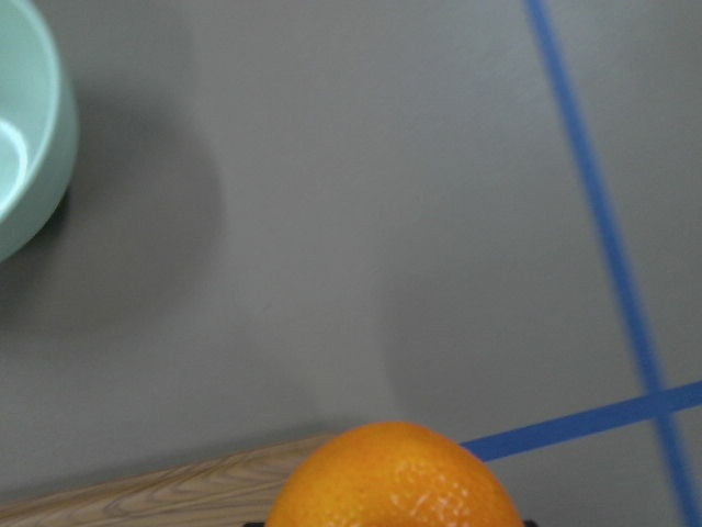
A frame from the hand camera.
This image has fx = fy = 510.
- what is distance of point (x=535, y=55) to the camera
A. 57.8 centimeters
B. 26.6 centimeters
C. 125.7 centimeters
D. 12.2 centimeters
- B
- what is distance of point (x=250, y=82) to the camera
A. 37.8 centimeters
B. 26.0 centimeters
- B
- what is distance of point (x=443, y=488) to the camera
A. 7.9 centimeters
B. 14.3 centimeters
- B
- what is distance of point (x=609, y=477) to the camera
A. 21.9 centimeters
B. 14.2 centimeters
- A
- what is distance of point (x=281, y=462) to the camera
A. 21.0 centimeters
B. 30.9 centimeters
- A
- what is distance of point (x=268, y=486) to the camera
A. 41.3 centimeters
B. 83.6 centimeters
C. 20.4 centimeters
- C
